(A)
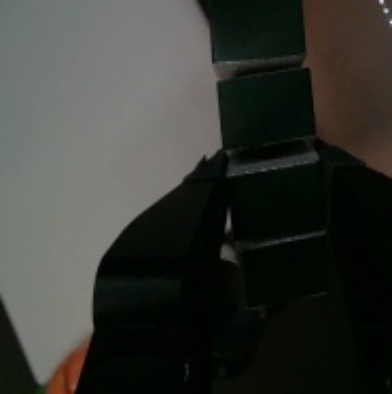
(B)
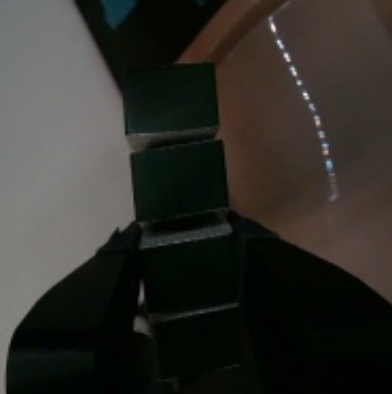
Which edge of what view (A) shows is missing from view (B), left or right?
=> left
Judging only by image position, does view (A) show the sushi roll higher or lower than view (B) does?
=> higher
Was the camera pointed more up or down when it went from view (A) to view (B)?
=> up
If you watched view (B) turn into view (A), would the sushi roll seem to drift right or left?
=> right
